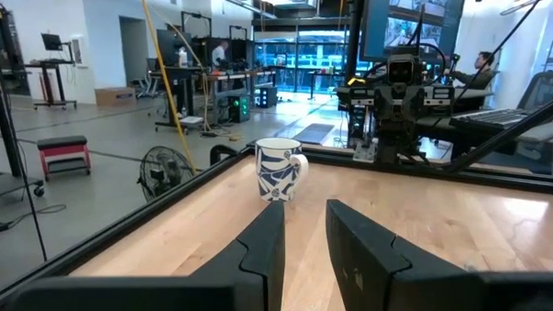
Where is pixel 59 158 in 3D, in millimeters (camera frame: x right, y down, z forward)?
(-2236, 29, 3019)

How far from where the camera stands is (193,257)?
39.0 centimetres

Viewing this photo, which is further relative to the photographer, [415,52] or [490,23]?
[490,23]

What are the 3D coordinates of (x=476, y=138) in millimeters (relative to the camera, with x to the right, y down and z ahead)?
(622, -54, 917)

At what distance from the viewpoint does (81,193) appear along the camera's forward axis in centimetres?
261.5

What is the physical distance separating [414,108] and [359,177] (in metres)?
0.205

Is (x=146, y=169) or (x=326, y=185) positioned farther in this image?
(x=146, y=169)

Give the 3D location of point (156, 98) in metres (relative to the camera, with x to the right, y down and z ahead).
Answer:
(-2.510, -1.187, 6.187)

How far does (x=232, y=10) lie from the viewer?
551.7cm

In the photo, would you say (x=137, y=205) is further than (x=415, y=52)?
Yes

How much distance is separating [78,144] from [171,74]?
1804mm

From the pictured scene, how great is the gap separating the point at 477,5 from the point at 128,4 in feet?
20.166

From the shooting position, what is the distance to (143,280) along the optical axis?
0.035m

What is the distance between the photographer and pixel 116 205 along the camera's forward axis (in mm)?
2405

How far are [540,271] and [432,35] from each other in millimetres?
1252

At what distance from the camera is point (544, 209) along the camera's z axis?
1.807ft

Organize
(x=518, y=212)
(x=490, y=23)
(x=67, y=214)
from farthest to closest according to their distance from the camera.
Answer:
(x=490, y=23) > (x=67, y=214) > (x=518, y=212)

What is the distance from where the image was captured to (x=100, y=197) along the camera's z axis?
8.286 ft

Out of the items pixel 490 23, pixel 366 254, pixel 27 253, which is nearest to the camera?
pixel 366 254

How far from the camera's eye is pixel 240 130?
441.2cm

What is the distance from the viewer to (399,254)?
6.5 centimetres

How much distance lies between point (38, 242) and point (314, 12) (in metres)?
5.313

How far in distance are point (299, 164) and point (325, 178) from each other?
18.8cm
